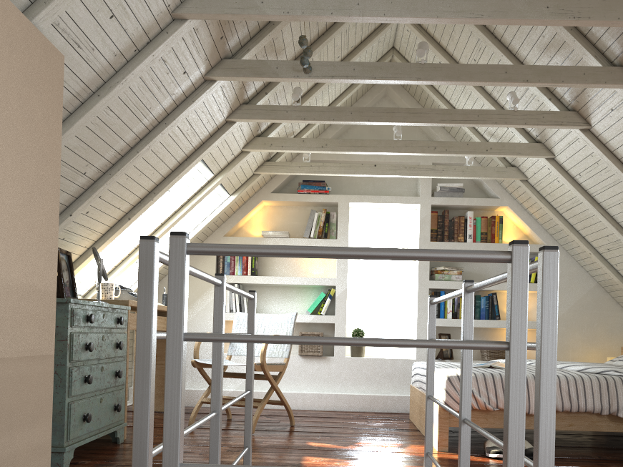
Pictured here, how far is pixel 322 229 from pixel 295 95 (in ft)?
6.08

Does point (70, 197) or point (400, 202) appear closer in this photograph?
point (70, 197)

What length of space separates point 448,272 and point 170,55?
3.25 m

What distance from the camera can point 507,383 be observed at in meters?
1.15

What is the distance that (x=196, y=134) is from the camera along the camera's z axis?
3.67 metres

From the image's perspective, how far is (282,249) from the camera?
1204 millimetres

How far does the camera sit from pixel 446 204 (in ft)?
17.8

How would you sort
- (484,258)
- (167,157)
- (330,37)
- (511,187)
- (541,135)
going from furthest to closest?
(511,187) > (541,135) > (330,37) > (167,157) > (484,258)

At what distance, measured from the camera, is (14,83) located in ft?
6.20

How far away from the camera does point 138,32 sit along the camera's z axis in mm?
2558

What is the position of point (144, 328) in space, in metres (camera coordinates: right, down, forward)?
(-0.33, 0.19, 1.25)

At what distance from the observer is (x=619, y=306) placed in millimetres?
5230

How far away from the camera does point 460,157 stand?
549 centimetres

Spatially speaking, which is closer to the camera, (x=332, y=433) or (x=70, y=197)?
(x=70, y=197)

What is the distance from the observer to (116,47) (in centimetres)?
253

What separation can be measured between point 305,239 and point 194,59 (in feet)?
8.49

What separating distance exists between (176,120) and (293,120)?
2.58 ft

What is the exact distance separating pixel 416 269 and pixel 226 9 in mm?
3324

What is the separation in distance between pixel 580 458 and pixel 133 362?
364 centimetres

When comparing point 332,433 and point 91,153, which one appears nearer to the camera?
point 91,153

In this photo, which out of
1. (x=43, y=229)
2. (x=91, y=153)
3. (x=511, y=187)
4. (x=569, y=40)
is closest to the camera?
(x=43, y=229)

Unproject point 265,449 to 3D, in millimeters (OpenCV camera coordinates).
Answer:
(-252, 1172, 3311)

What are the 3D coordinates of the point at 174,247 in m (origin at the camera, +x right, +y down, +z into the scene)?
(-0.26, 0.03, 1.21)
